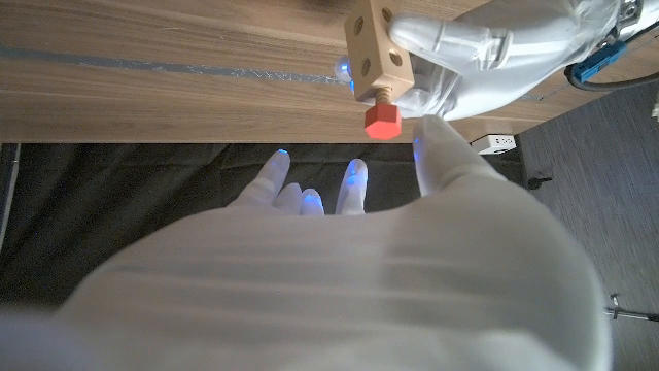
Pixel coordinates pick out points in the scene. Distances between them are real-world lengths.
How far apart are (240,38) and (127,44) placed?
0.14 m

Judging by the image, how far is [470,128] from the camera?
775 mm

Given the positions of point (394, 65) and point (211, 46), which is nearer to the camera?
point (394, 65)

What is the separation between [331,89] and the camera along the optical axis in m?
0.44

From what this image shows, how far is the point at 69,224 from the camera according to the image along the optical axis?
458 millimetres

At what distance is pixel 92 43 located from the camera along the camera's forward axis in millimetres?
281

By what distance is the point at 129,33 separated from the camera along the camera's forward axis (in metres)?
0.28

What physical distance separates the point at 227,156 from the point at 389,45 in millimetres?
522

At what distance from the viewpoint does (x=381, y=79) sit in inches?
6.17

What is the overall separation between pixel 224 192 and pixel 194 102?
0.696 feet

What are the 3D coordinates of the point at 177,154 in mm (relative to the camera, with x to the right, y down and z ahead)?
(-370, -85, 541)

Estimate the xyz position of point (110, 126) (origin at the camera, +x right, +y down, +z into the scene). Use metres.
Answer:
(-0.426, -0.118, 0.437)

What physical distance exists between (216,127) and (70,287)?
0.40 m

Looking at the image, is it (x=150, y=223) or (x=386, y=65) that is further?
(x=150, y=223)

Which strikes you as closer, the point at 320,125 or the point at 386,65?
the point at 386,65

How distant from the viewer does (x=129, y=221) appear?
491 mm

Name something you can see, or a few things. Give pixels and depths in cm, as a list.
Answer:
- block (376, 52): 15.6 cm

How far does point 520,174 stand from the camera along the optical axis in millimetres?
1012
